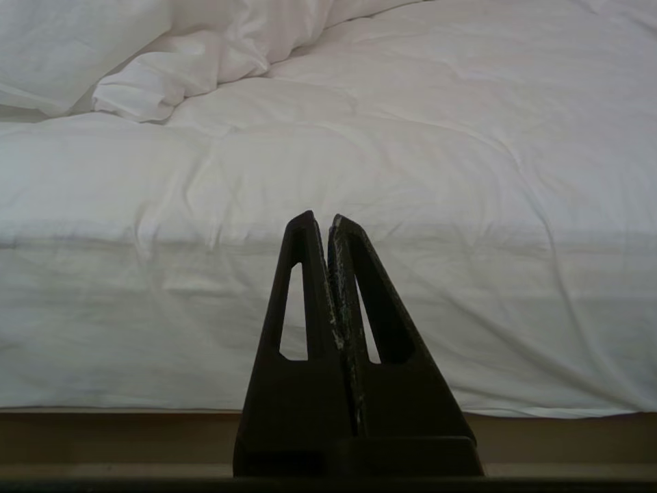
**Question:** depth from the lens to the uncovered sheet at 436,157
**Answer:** Roughly 42.9 centimeters.

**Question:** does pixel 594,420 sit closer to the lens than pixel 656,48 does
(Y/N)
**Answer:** Y.

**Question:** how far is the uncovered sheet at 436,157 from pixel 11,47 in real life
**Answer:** Roughly 43.4 centimeters.

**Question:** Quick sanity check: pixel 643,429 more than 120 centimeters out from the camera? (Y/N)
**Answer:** N.

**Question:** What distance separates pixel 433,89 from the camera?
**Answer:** Roughly 58.0 centimeters.

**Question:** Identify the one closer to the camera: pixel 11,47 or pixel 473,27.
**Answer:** Pixel 11,47.

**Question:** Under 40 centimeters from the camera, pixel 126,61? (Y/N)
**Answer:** N.

